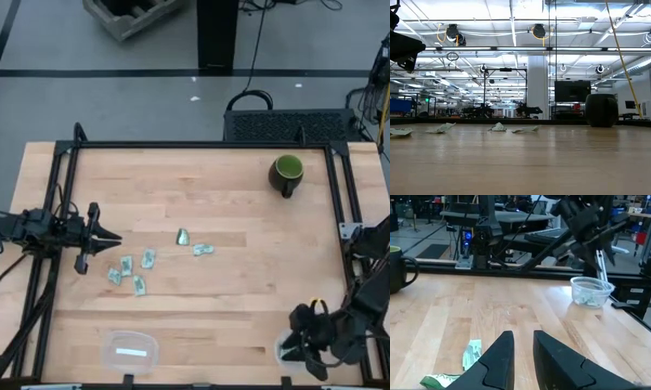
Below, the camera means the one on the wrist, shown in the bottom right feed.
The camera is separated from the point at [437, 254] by 3.168 metres.
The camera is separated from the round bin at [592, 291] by 0.583 metres.
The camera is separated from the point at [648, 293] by 0.838 metres.
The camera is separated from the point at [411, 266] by 0.777 metres.
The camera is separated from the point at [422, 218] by 4.547 metres.
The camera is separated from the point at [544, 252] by 0.779 metres.
